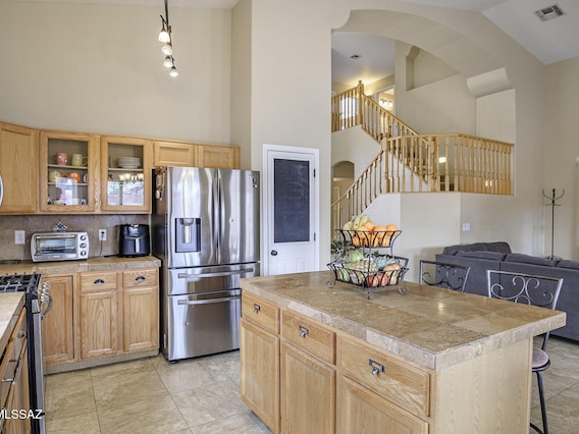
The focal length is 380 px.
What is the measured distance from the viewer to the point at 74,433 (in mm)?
2409

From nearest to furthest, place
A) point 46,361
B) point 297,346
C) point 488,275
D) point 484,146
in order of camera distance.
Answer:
1. point 297,346
2. point 488,275
3. point 46,361
4. point 484,146

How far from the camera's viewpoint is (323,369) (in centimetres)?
181

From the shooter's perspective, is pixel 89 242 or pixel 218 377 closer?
pixel 218 377

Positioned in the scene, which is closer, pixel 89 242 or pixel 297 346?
pixel 297 346

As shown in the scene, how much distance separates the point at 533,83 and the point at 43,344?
8.38 m

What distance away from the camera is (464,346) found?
1339 mm

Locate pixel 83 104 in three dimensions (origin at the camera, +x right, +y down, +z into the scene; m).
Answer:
(-2.14, -1.17, 3.92)

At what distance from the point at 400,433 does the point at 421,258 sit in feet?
17.1

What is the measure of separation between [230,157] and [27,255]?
7.41 feet

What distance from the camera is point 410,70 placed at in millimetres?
9191

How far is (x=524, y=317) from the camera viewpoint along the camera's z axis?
169 cm

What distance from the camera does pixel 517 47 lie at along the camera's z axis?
677 cm

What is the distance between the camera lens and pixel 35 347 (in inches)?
91.0

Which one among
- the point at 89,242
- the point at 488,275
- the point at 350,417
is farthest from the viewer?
the point at 89,242

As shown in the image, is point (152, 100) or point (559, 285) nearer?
point (559, 285)

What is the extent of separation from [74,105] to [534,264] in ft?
16.7

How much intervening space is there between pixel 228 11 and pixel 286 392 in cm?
440

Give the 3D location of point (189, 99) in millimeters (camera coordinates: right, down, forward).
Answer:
(-1173, -1373, 4447)

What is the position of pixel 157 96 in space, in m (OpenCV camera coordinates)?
(-1.48, -1.35, 4.27)

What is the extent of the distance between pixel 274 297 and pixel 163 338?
2.05 meters

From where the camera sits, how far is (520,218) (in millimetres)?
7188

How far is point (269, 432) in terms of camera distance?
243 centimetres
